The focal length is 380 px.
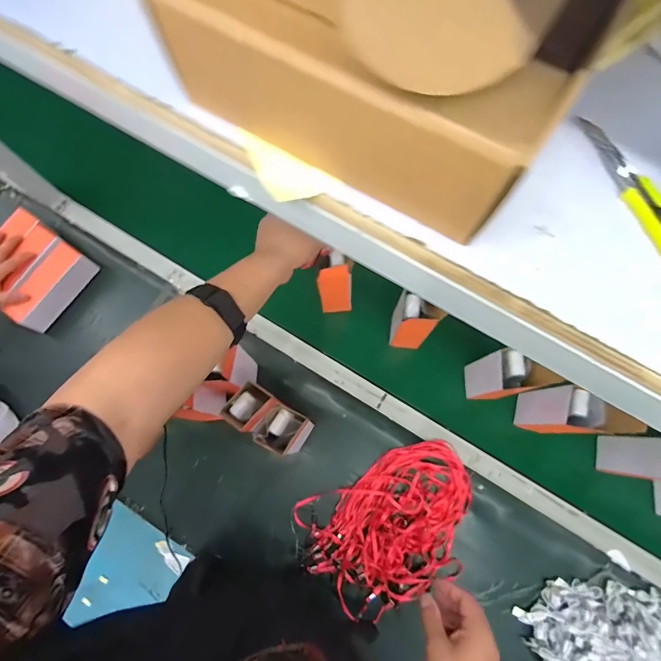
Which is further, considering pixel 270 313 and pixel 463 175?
pixel 270 313

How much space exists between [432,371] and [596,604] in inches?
18.42

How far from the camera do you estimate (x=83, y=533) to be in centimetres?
25.6

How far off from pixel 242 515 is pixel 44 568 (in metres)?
0.520

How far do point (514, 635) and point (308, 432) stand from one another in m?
0.495

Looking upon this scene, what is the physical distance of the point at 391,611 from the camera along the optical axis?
63.4cm

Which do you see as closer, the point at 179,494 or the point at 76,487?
the point at 76,487

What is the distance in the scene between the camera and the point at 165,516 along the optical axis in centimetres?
68.1

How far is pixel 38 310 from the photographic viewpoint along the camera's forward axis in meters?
0.755

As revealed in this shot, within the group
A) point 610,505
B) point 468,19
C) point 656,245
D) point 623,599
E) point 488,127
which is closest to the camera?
point 468,19

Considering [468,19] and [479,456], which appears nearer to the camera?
[468,19]

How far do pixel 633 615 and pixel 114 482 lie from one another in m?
0.823

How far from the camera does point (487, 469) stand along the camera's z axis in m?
0.702

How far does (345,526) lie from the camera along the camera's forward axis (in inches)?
26.27

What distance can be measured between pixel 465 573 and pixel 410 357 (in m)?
0.409

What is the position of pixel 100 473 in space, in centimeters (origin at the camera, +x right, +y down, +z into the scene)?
(-17.1, 10.7, 27.3)

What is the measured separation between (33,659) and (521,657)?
0.747m

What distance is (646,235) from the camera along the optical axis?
0.236 meters

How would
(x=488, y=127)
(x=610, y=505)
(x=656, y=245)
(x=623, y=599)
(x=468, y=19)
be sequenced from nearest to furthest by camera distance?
1. (x=468, y=19)
2. (x=488, y=127)
3. (x=656, y=245)
4. (x=623, y=599)
5. (x=610, y=505)

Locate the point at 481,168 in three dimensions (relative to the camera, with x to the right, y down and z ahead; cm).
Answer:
(7.0, -7.4, 18.6)

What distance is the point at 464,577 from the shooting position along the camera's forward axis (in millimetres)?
665

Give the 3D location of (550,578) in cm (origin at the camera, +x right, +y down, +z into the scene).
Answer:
(38.7, 44.1, 65.9)

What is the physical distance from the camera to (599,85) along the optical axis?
0.275 metres
